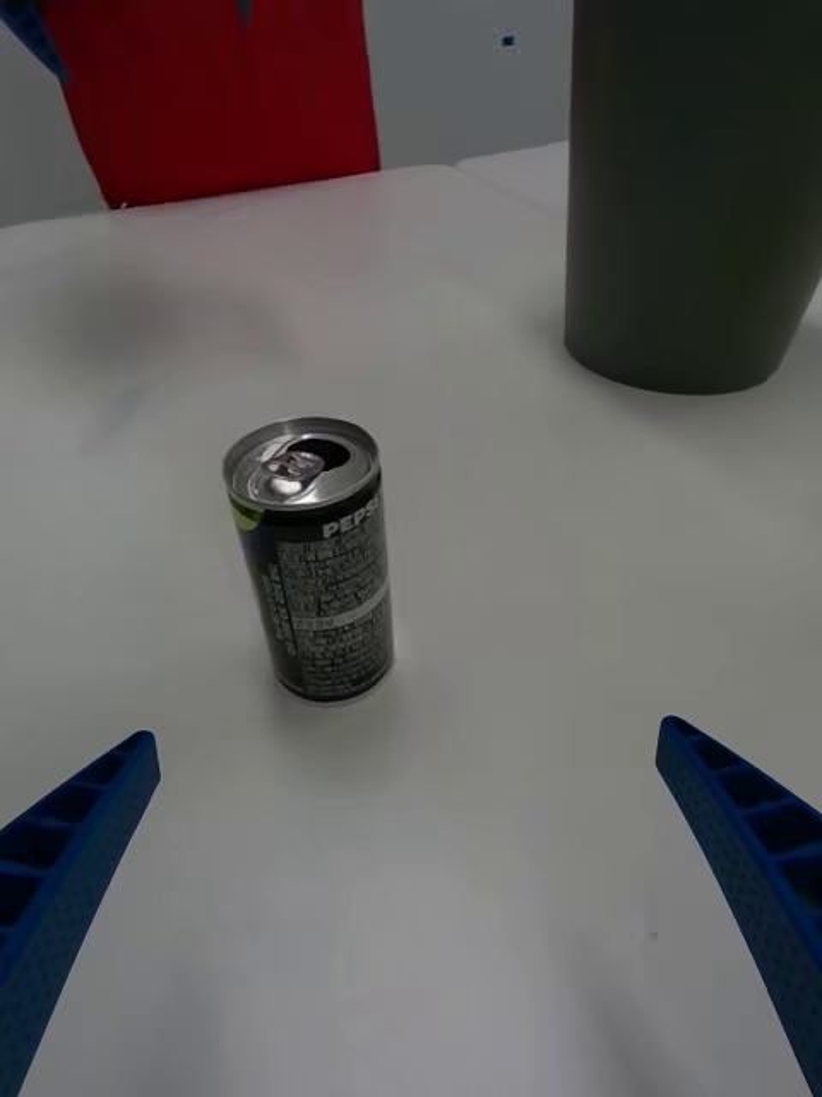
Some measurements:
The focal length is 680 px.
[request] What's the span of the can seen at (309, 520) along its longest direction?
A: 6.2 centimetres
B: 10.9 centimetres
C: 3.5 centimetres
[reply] B
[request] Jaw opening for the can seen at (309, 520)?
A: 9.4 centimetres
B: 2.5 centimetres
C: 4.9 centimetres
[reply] C
